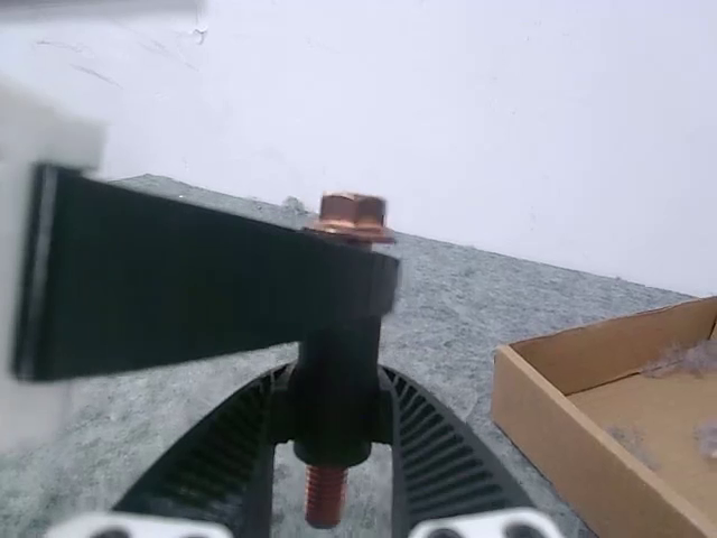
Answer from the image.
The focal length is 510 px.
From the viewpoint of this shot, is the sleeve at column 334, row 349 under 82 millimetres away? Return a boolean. False
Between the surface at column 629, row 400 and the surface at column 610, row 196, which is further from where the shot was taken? The surface at column 610, row 196.
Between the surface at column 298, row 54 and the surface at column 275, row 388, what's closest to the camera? The surface at column 275, row 388.
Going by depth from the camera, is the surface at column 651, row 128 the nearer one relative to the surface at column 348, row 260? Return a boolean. False
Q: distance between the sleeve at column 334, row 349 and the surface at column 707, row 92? Approximately 351 millimetres.
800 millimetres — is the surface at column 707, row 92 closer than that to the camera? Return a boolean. True
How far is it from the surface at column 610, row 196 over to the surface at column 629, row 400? Approximately 179 millimetres.
